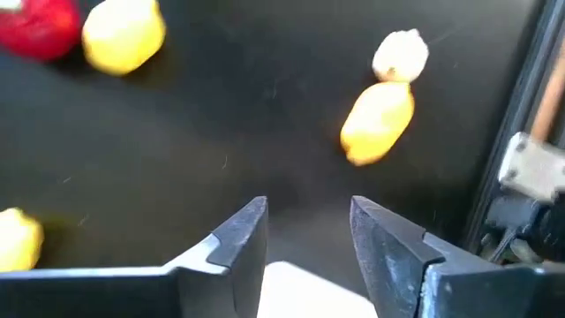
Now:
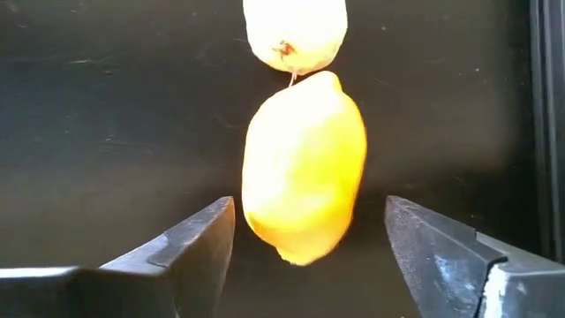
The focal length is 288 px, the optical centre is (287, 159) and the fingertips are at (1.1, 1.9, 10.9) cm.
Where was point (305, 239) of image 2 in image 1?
[367, 144]
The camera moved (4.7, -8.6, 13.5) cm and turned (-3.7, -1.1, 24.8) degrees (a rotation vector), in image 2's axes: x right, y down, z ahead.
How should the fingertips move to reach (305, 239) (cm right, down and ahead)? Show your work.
Same point in image 1: (367, 144)
Lens distortion: small
Corrected for the turn = (367, 144) rotated by (3.7, 1.1, -24.8) degrees = (356, 92)
Shift in y = 92 − 239 = -147 px
Pixels from centre = 92 − 159 = -67 px
Depth = (focal length × move down − pixels from centre × move ahead) ÷ shift = (288 × (-8.6) − (-67) × 13.5) ÷ (-147) = (-2476.8 − (-904.5)) ÷ (-147) = -1572.3 ÷ (-147) = 10.7 cm
Right of the camera = (x − centre x) × depth ÷ focal length = (305 − 287) × 10.7 ÷ 288 = 0.7 cm
Down from the camera = (y − centre y) × depth ÷ focal length = (239 − 159) × 10.7 ÷ 288 = 3.0 cm
From the fingertips = (right, down, depth) − fingertips = (0.7, 3.0, 10.7) − (1.1, 1.9, 10.9) = (-0.4, 1.1, -0.2) cm
Is that point where the fingertips would close? yes
